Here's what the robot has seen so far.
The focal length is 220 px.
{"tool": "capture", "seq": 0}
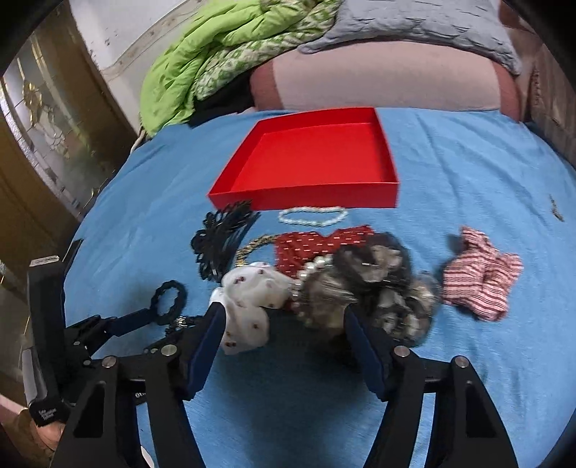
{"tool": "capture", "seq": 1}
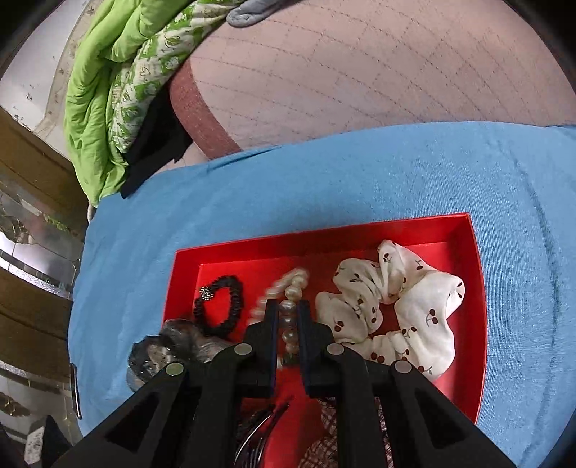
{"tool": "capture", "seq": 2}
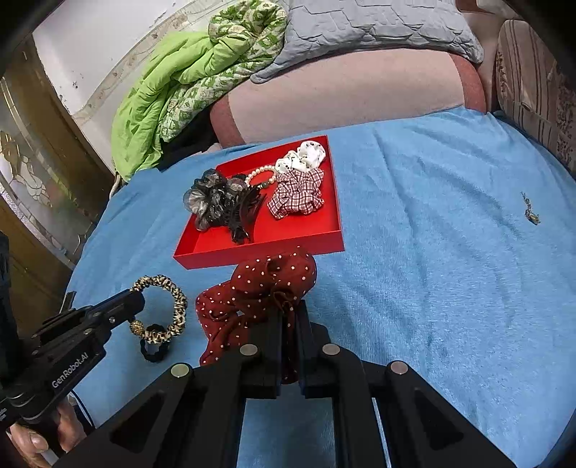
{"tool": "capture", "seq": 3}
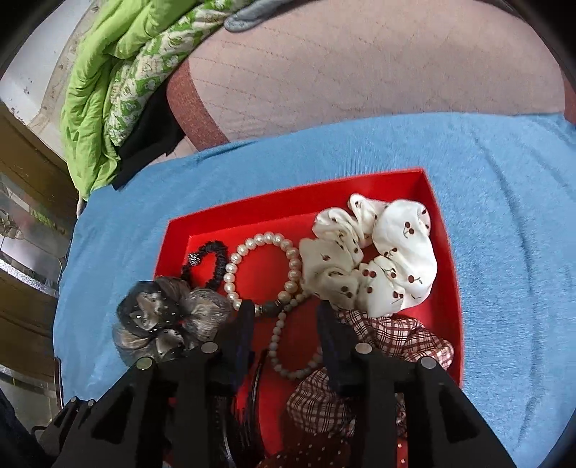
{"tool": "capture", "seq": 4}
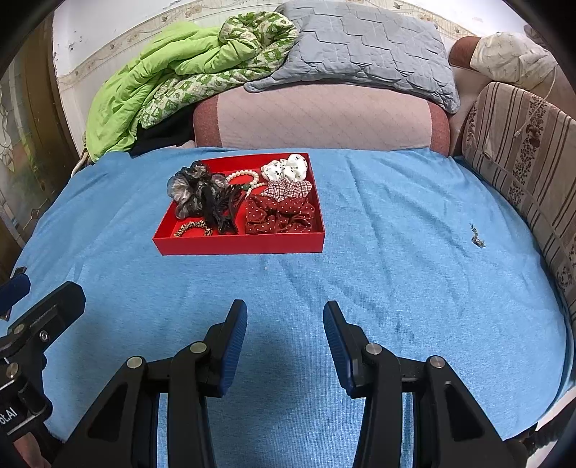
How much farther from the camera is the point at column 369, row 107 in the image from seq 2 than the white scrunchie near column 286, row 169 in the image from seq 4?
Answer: 6.6 centimetres
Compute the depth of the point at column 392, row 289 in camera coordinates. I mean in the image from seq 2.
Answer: 19.7 centimetres
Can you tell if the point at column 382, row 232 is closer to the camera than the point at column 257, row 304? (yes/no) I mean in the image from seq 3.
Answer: Yes
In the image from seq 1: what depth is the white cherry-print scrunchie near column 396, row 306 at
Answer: 9.4 centimetres
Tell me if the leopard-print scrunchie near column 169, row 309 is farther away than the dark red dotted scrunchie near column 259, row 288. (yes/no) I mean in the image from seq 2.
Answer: Yes
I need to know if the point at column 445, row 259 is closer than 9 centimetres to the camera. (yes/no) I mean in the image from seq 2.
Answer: No
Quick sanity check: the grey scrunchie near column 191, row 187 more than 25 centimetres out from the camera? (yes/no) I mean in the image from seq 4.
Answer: Yes
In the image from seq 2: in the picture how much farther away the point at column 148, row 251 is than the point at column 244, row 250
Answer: 12.3 centimetres
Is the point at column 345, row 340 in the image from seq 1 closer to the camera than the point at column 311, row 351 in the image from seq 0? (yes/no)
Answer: Yes
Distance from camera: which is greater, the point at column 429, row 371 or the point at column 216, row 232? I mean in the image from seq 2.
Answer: The point at column 216, row 232
